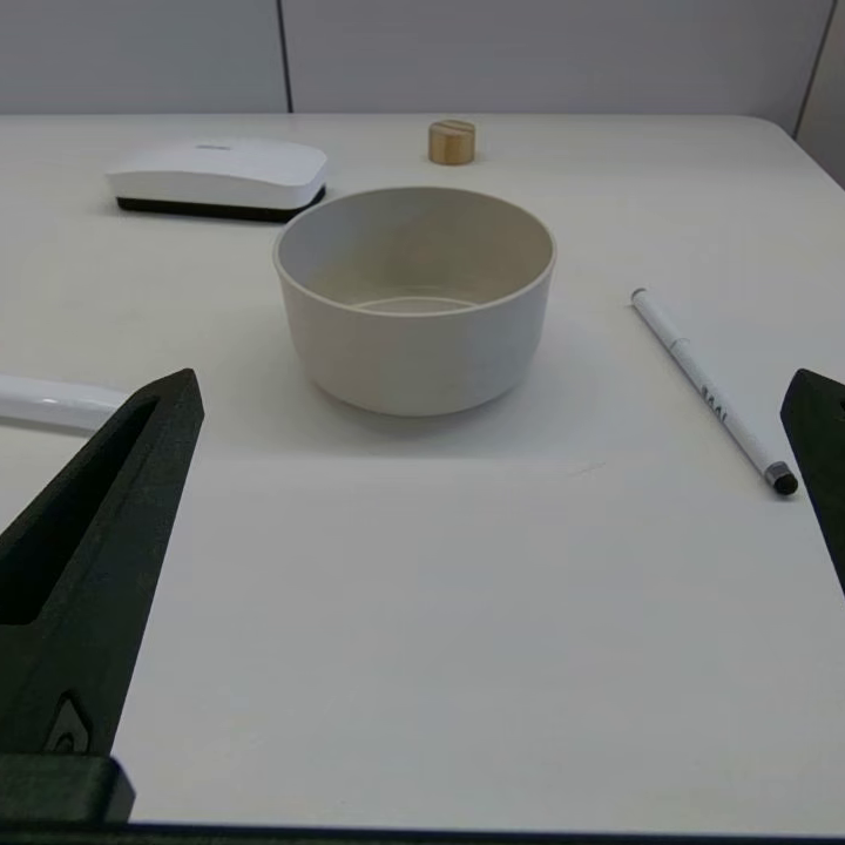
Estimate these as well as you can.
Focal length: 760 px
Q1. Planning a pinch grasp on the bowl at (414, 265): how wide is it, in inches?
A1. roughly 3.6 inches

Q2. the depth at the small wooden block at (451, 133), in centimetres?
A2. roughly 49.0 centimetres

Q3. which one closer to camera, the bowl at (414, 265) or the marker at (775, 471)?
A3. the marker

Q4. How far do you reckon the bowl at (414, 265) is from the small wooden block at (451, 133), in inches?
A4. roughly 7.5 inches

